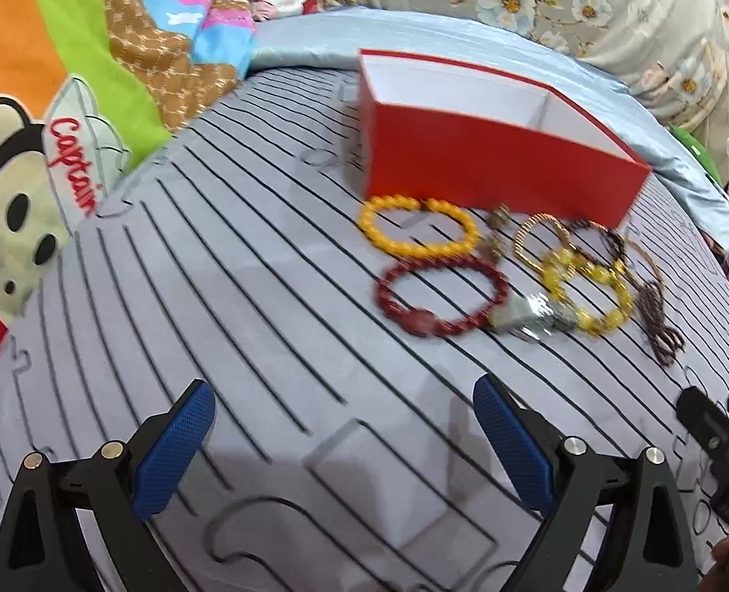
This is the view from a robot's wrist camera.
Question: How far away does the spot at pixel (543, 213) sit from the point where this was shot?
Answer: It's about 21.1cm away.

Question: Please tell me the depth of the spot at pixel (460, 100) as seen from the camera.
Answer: Maybe 30.3cm.

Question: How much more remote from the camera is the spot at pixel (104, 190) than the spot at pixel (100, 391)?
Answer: That's about 8.8cm.

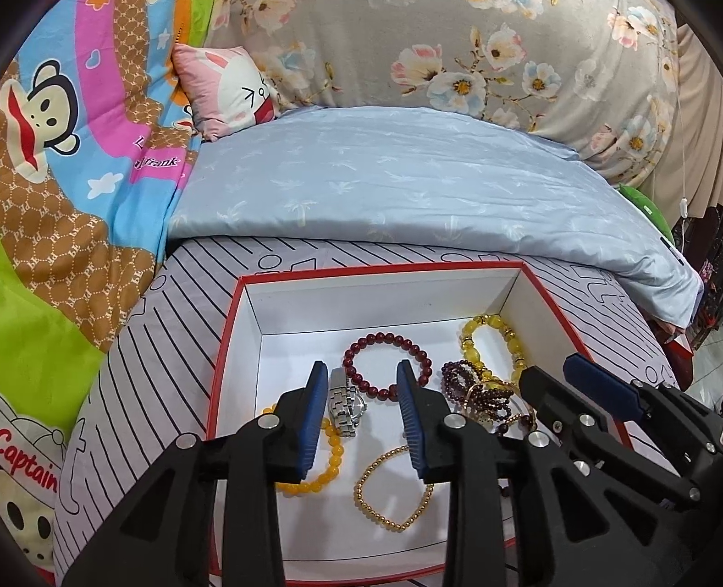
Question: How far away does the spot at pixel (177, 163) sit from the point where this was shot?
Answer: It's about 37.5cm away.

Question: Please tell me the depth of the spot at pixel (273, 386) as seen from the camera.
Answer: Maybe 19.5cm.

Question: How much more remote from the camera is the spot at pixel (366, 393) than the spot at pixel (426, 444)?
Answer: That's about 12.3cm.

